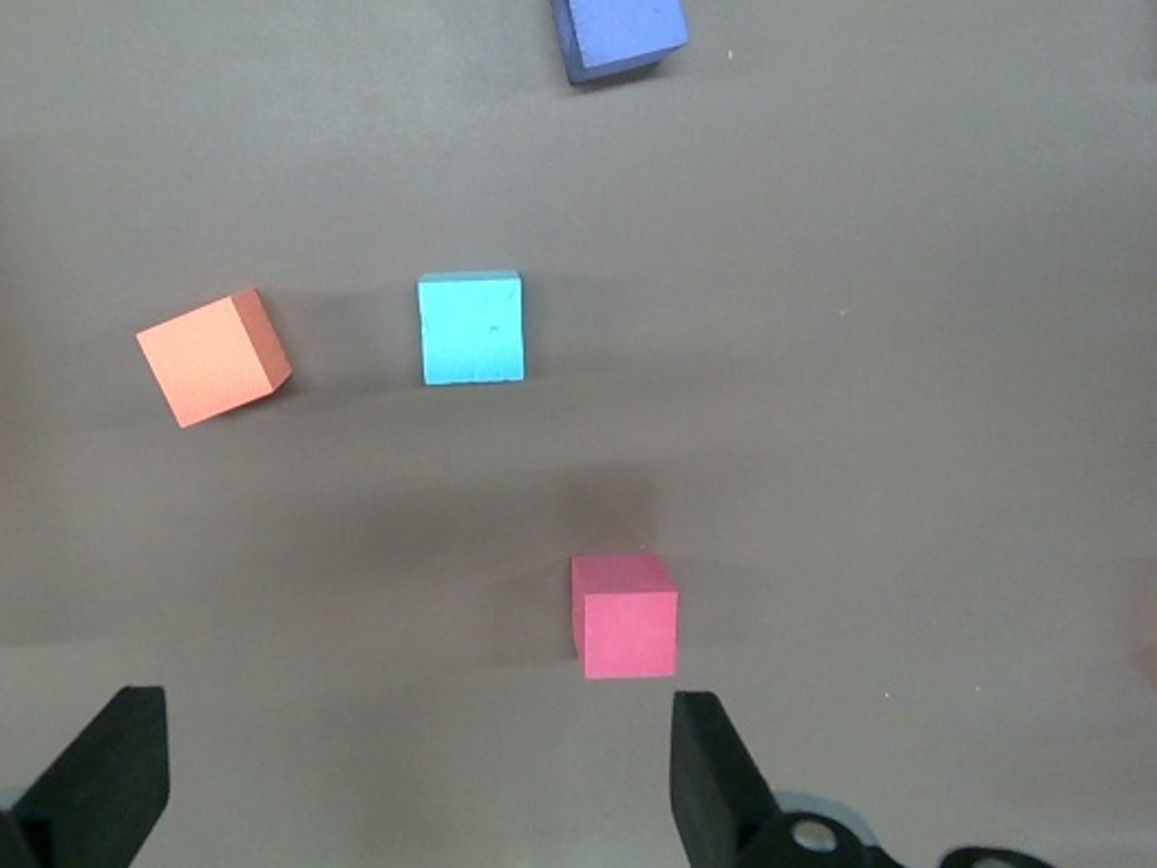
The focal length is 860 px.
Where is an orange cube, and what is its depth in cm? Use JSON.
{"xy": [217, 356], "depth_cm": 49.0}
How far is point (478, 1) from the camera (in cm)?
50.9
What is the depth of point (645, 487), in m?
0.58
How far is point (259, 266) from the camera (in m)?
0.54
